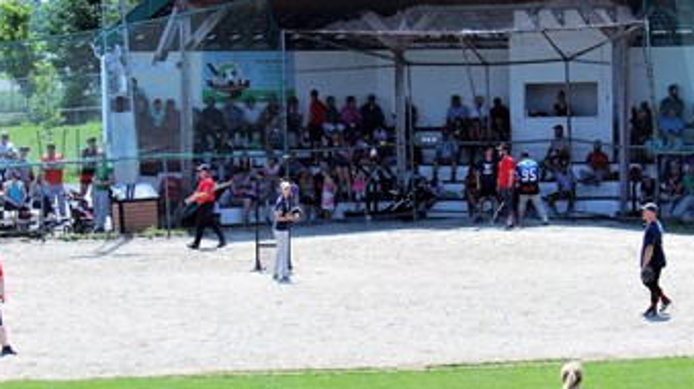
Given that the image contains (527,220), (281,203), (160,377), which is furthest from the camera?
(527,220)

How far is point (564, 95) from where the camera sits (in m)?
38.9

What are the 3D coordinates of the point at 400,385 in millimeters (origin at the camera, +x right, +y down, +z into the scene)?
(615, 2215, 20096)

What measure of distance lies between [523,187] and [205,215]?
21.2 ft

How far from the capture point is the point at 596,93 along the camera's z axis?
3892cm

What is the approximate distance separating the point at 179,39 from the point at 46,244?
549cm

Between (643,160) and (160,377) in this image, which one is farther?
(643,160)

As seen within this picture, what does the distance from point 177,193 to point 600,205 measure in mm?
8957

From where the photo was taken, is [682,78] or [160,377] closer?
[160,377]

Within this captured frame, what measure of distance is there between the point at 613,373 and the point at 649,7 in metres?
17.7

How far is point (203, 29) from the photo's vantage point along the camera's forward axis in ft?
123

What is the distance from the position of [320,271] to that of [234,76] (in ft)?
31.3

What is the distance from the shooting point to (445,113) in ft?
134

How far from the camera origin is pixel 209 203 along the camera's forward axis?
108ft

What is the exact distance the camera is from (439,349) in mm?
22628

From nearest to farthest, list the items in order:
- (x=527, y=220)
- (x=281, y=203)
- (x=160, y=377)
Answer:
(x=160, y=377)
(x=281, y=203)
(x=527, y=220)

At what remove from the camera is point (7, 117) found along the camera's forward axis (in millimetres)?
36220

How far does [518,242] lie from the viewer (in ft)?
108

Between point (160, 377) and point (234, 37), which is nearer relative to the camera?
point (160, 377)

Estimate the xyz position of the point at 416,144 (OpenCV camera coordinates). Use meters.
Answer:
(1.52, -1.10, 37.96)

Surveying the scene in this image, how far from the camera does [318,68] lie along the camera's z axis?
40648 millimetres

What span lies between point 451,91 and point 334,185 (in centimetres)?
444

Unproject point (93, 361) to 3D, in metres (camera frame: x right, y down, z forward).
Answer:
(-3.25, 2.14, 22.57)
